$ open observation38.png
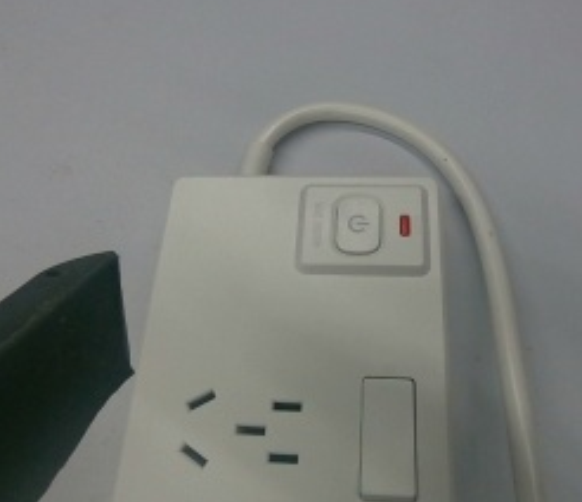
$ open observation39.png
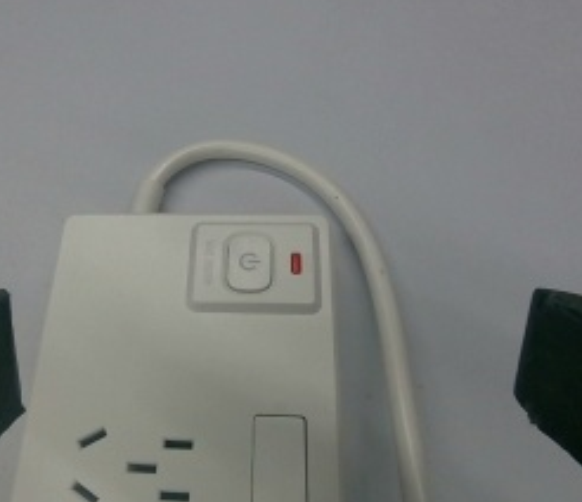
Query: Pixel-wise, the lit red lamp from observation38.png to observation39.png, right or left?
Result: Left.
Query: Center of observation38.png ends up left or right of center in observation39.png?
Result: Left.
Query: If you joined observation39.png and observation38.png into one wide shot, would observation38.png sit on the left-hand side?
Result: Yes.
